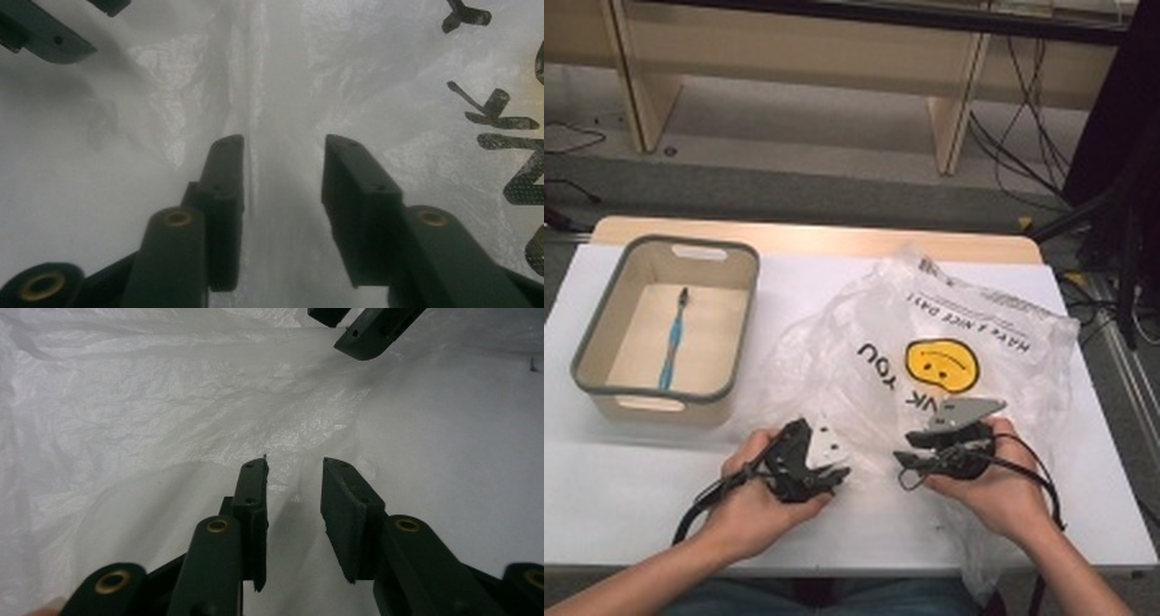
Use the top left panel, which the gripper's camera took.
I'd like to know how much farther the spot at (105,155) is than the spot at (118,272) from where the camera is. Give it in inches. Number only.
2.7
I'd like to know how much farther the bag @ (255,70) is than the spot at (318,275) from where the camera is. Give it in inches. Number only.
1.8
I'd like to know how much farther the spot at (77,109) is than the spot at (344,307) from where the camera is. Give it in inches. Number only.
1.6
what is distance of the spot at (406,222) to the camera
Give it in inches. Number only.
2.8
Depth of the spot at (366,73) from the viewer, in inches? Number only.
5.9
